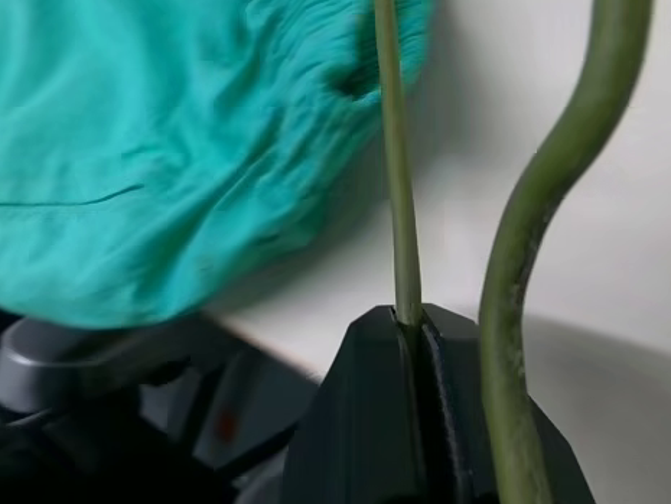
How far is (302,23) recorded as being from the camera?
0.14 meters

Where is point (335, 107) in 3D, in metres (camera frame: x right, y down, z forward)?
(0.000, -0.033, 0.131)

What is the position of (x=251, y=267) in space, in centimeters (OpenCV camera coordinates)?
(-2.3, 0.4, 15.6)

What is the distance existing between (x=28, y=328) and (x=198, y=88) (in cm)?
28.6

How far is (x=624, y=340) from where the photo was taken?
0.11 m

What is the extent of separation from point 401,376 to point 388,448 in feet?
0.04

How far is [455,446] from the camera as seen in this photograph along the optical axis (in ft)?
0.20

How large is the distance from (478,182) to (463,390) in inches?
2.96

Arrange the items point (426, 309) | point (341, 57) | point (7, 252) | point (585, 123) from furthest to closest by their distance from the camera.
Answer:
point (7, 252), point (341, 57), point (426, 309), point (585, 123)

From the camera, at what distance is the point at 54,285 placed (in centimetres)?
18.0

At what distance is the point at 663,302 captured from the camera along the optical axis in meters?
0.11

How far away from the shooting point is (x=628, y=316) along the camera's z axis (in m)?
0.11

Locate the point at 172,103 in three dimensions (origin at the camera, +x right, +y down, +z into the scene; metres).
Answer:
(-0.051, -0.046, 0.180)

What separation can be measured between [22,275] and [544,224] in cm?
18.7

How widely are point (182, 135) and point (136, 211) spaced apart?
2.7 centimetres

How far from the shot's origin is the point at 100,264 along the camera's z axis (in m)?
0.16

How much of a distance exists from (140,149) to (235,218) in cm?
5.5

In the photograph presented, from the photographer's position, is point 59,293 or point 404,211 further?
point 59,293

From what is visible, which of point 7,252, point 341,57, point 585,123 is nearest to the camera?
point 585,123

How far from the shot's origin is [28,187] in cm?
21.1

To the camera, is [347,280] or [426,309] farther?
[347,280]

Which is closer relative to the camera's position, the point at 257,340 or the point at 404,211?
the point at 404,211

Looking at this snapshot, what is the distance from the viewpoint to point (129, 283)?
0.527 feet
